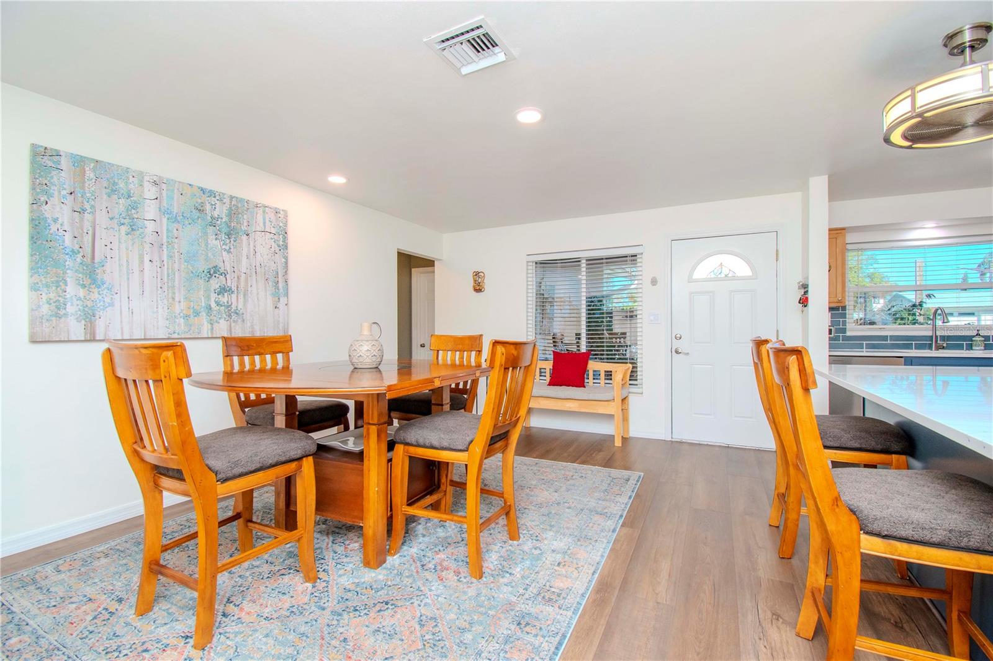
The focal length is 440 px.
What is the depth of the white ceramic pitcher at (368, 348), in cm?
232.8
